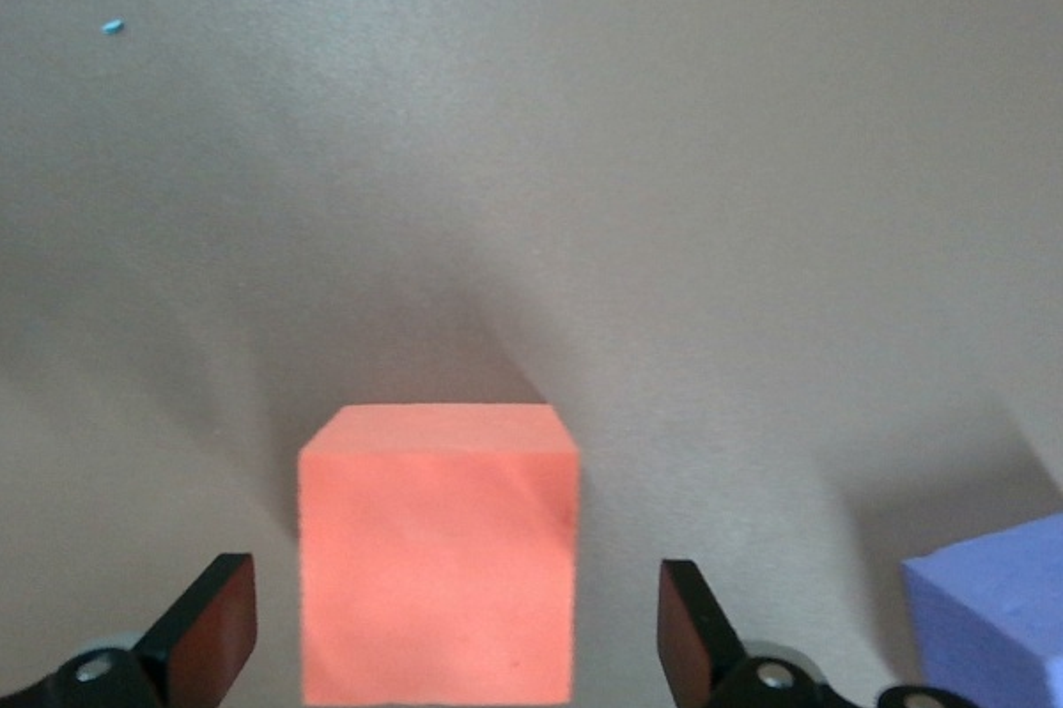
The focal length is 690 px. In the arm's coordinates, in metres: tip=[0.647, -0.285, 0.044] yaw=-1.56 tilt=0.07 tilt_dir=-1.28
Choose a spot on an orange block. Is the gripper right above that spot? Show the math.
Orange block: pixel (440, 553)
Spot straight below the gripper: (458, 592)
Error right in the picture ≈ -0.004 m
Error up in the picture ≈ 0.015 m
Picture right, in the arm's axes = (cos(yaw), sin(yaw)) = (cos(-1.56), sin(-1.56)) = (0.011, -1.000)
Picture up, in the arm's axes = (-sin(yaw), cos(yaw)) = (1.000, 0.011)
Move = error right · picture right + error up · picture up = -0.004 · (0.011, -1.000) + 0.015 · (1.000, 0.011) = (0.015, 0.004) m
Goal = tip + move = (0.647, -0.285) + (0.015, 0.004) = (0.662, -0.281) m
Length of the move = √(0.015² + 0.004²) = 0.016 m
Lined up (within 0.02 m)? 0.016 < 0.02, so yes
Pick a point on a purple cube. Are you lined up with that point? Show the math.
Purple cube: pixel (993, 629)
Spot straight below the gripper: (458, 592)
Error right in the picture ≈ 0.142 m
Error up in the picture ≈ -0.020 m
Picture right, in the arm's axes = (cos(yaw), sin(yaw)) = (cos(-1.56), sin(-1.56)) = (0.011, -1.000)
Picture up, in the arm's axes = (-sin(yaw), cos(yaw)) = (1.000, 0.011)
Move = error right · picture right + error up · picture up = 0.142 · (0.011, -1.000) + (-0.020) · (1.000, 0.011) = (-0.018, -0.142) m
Goal = tip + move = (0.647, -0.285) + (-0.018, -0.142) = (0.629, -0.427) m
Length of the move = √((-0.018)² + (-0.142)²) = 0.143 m
Lined up (within 0.02 m)? 0.143 ≥ 0.02, so no
